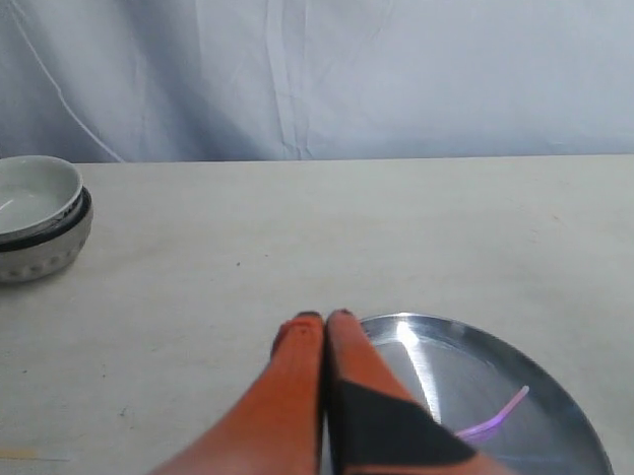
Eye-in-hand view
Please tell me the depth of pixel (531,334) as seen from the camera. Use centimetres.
52.8 cm.
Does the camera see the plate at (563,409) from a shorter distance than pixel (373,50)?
Yes.
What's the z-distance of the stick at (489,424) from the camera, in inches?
17.2 in.
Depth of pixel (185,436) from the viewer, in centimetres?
40.4 cm.
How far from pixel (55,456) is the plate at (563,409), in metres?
0.404 m.
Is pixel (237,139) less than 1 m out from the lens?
Yes.
